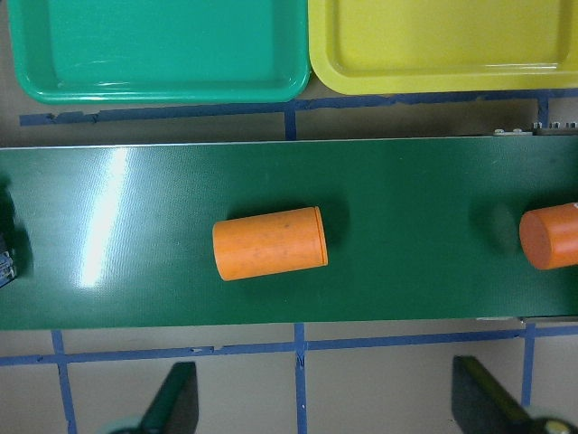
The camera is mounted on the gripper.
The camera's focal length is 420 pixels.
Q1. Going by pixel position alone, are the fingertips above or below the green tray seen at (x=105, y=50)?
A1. below

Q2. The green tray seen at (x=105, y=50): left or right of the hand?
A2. left

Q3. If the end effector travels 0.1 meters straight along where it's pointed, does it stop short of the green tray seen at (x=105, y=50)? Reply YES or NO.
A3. YES

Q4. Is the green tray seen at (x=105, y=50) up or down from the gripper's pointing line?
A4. up

